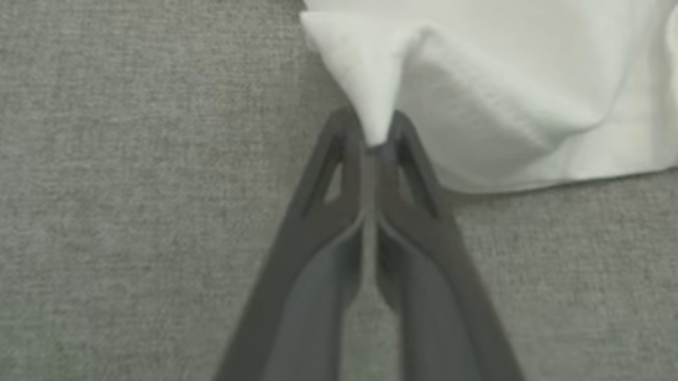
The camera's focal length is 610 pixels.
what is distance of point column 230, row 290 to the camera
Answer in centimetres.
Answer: 12.3 cm.
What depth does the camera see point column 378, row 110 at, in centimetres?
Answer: 9.5 cm.
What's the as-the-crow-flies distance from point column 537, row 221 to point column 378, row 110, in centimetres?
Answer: 5.9 cm.
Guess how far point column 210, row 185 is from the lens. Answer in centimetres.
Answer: 12.9 cm.
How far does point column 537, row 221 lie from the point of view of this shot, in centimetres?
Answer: 13.6 cm.
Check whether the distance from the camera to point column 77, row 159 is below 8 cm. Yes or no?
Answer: No.
